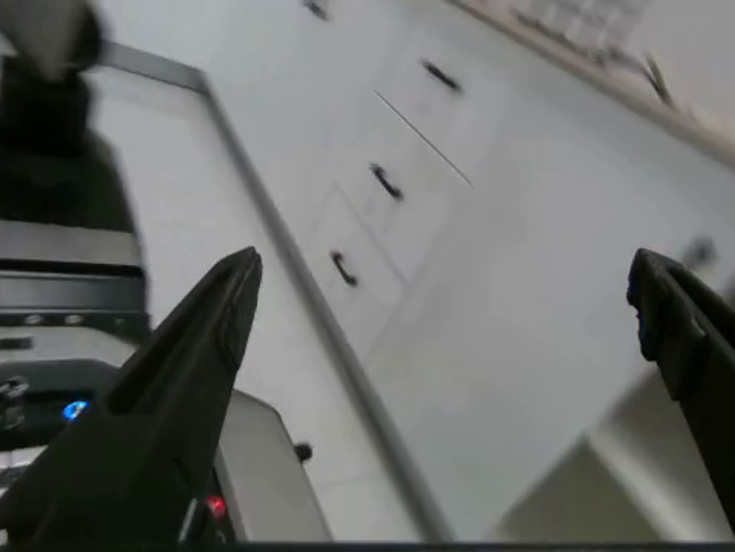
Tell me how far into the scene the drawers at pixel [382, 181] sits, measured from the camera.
Approx. 38.7 in
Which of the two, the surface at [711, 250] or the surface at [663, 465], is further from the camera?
The surface at [663, 465]
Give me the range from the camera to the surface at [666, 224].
Approx. 21.0 in
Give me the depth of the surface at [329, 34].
Approx. 47.8 in
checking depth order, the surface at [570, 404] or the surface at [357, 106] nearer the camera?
The surface at [570, 404]
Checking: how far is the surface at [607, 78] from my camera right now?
Approx. 23.4 in
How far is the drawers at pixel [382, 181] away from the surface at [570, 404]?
Approx. 21.8 in
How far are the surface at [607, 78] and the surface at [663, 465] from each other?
Approx. 19.1 in
